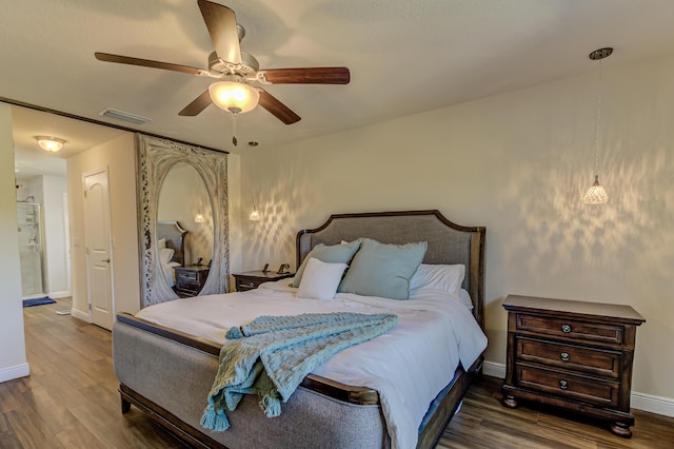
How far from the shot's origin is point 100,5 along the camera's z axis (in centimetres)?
162

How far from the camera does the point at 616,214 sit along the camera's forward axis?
232 cm

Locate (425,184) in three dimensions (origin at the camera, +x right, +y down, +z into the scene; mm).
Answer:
(891, -395, 3135)

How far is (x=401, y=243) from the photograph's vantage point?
3109 millimetres

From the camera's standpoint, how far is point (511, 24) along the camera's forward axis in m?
1.82

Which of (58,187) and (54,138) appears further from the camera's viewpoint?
(58,187)

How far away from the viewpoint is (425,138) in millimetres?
3133

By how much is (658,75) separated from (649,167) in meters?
0.64

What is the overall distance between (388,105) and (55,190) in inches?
278

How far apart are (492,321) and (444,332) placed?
117 centimetres

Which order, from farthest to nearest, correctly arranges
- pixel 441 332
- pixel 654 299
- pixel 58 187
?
pixel 58 187, pixel 654 299, pixel 441 332

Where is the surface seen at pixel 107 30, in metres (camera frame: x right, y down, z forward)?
(-1.33, -1.13, 1.81)

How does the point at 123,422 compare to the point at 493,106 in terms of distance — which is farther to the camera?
the point at 493,106

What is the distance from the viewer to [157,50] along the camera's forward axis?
6.57 ft

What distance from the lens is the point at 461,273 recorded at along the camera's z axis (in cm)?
268

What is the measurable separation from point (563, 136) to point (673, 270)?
3.89 ft

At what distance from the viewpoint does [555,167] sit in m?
2.53

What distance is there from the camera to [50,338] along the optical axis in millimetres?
3840

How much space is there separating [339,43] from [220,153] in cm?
307

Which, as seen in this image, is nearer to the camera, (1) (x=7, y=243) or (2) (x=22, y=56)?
(2) (x=22, y=56)

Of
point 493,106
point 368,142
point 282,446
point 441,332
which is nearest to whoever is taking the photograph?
point 282,446

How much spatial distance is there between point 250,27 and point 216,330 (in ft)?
5.71

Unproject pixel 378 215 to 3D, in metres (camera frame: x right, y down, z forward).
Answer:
(0.44, -0.09, 3.30)
